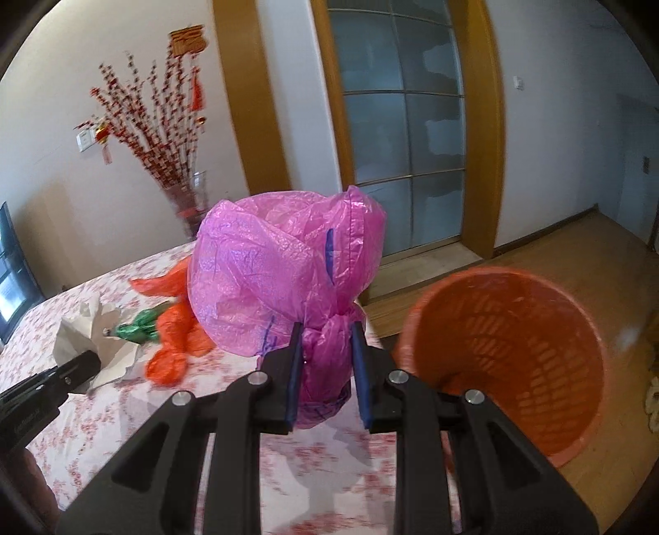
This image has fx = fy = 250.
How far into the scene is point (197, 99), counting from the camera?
306 mm

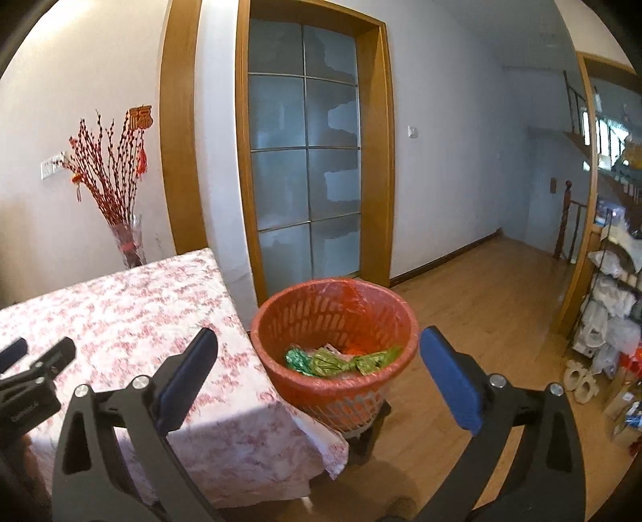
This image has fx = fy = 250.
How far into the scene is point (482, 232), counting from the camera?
2702 mm

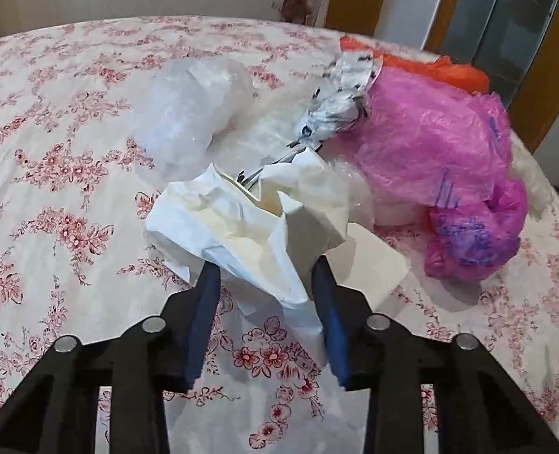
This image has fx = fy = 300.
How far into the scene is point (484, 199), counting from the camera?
141 mm

